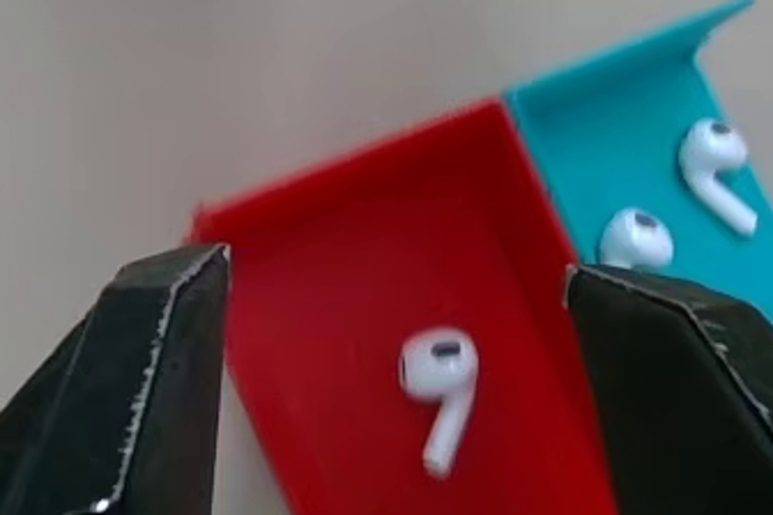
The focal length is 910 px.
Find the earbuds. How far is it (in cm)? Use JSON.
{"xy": [442, 389], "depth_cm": 19.5}
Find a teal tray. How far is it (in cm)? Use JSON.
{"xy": [718, 249], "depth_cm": 21.3}
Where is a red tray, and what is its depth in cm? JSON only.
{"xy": [442, 274], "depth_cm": 20.3}
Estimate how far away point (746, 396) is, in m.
0.068
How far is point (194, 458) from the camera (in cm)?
7.9
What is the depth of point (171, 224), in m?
0.195
